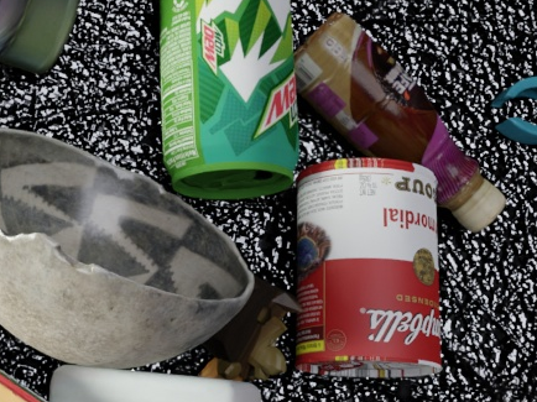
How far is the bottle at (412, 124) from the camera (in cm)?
73.8
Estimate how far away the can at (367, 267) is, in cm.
68.3
